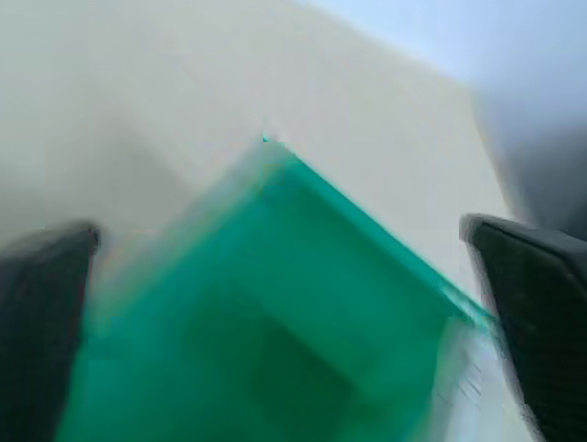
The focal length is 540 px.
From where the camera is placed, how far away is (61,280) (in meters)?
0.080

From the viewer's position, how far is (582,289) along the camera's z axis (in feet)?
0.231

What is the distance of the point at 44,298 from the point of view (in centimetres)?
7.3

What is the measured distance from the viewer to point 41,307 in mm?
72

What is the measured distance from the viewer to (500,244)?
94 millimetres

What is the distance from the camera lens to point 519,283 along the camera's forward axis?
87 mm
